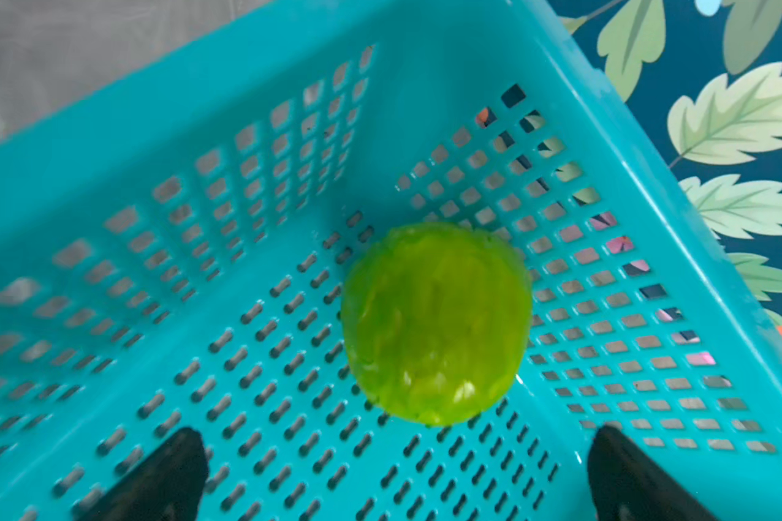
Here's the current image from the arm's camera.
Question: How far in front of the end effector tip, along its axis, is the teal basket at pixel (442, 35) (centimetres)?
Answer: Approx. 8.0 cm.

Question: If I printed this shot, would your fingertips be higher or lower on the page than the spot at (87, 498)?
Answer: Higher.

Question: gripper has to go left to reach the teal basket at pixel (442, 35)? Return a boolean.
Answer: False

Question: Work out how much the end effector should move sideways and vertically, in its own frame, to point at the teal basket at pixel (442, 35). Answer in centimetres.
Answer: Right by 1.2 cm, up by 7.7 cm.

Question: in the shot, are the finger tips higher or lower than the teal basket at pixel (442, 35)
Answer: Lower.

